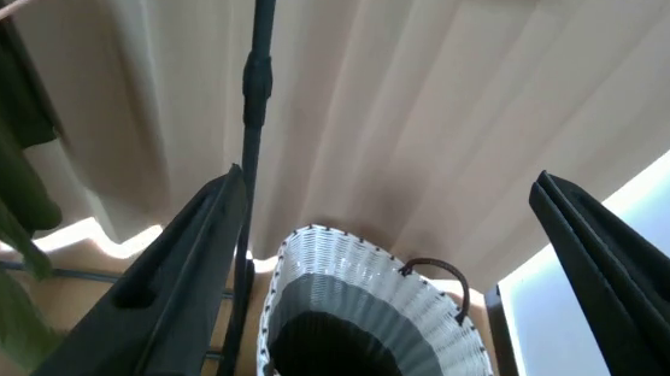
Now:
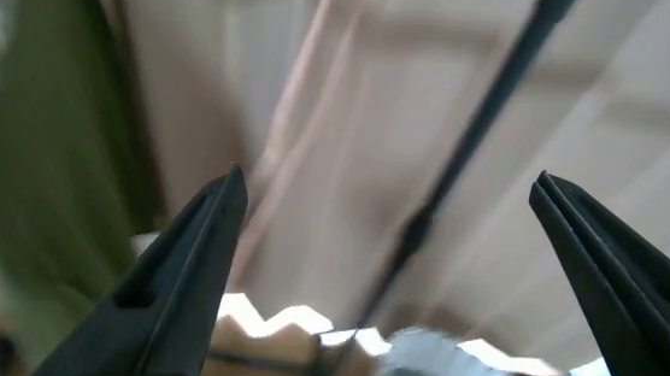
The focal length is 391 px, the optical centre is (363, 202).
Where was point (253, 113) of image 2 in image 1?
[112, 3]
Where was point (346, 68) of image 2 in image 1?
out of view
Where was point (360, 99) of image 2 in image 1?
out of view
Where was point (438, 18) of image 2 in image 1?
out of view
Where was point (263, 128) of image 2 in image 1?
[128, 22]
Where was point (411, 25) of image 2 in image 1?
out of view
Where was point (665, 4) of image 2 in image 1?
out of view
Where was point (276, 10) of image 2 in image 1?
out of view
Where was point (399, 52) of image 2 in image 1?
out of view
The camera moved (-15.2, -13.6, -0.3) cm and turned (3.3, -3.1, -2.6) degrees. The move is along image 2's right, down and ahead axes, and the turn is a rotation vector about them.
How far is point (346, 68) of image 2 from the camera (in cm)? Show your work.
Same point in image 1: out of view, so can't triangulate
Estimated depth ≈ 52.8 cm
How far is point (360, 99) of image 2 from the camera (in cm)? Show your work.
Same point in image 1: out of view, so can't triangulate
Estimated depth ≈ 57.1 cm
